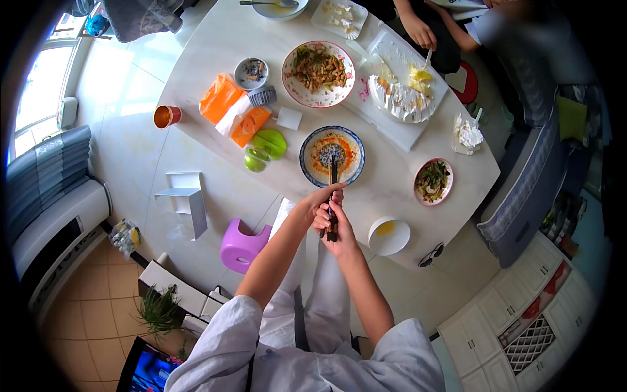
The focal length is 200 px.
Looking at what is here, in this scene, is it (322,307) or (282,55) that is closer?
(282,55)

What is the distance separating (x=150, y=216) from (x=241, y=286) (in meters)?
1.367

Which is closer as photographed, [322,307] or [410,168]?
[322,307]

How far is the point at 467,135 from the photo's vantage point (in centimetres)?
49.8

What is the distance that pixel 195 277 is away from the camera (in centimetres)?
130.1

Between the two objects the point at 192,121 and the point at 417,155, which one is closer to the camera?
the point at 192,121

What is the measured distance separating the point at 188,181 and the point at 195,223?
26.4 centimetres

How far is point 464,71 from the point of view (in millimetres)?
637

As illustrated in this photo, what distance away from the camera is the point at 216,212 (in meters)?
1.177

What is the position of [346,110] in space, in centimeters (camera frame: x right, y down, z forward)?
(9.7, -23.2, 53.1)

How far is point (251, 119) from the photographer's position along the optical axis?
479 millimetres

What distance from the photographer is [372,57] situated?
44.8 centimetres

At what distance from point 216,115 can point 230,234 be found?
0.765 m

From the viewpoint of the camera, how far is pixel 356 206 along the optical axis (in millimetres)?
649

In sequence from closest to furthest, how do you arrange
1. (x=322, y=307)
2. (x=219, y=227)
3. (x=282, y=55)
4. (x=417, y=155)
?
(x=282, y=55), (x=322, y=307), (x=417, y=155), (x=219, y=227)

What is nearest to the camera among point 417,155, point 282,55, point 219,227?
point 282,55

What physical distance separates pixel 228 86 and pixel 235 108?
0.073 metres

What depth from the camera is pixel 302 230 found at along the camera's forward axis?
1.308 ft

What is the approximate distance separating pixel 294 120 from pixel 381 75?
0.281 m

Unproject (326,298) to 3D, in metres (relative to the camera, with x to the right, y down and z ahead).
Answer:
(0.045, 0.323, 0.545)

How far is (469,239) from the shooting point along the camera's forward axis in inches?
47.90

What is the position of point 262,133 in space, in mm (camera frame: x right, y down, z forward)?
(-142, -166, 545)

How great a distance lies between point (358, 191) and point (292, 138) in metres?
0.264
